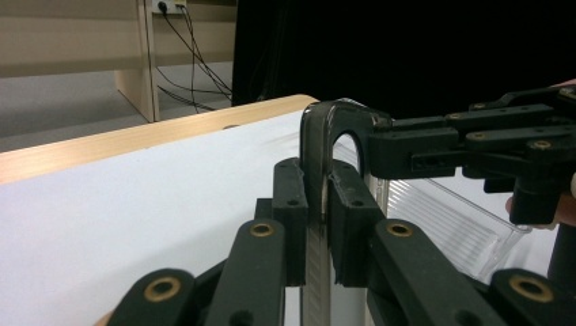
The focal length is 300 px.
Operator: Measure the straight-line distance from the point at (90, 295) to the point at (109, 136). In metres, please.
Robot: Best guess: 0.268 m.
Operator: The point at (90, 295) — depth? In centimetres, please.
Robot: Somewhere near 21.5 cm.
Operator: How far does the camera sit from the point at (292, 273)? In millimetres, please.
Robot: The point at (292, 273) sits about 81 mm away.
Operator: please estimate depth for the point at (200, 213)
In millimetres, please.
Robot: Somewhere near 301 mm.
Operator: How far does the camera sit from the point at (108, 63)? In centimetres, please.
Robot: Close to 142.4 cm.
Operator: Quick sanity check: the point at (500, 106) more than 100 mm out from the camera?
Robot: Yes
